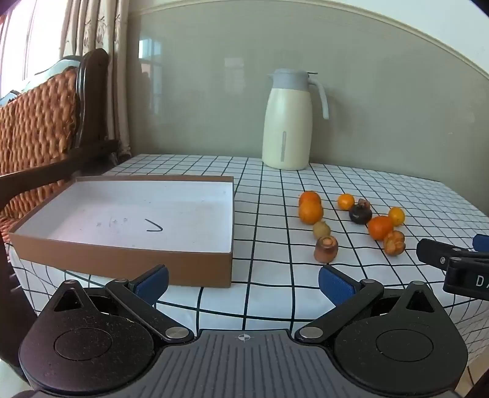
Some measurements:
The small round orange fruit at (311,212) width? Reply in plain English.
I'd put it at 1.5 inches.
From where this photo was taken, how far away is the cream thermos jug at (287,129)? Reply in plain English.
Approximately 21.3 inches.
